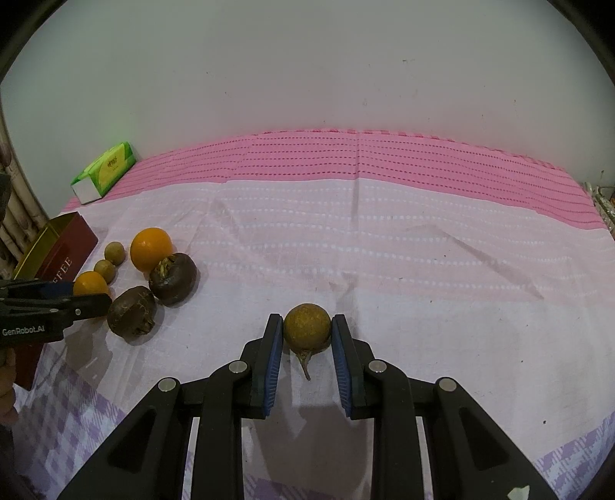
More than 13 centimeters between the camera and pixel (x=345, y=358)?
No.

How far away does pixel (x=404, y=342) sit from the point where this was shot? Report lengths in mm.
Around 116 millimeters.

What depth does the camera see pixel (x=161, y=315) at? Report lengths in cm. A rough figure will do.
Around 14 centimeters.

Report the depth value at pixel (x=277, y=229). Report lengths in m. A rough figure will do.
Around 0.19 meters.

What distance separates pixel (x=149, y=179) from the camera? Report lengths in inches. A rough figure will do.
Around 12 inches.

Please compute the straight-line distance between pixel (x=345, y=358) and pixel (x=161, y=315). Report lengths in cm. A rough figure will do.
Around 13 centimeters.

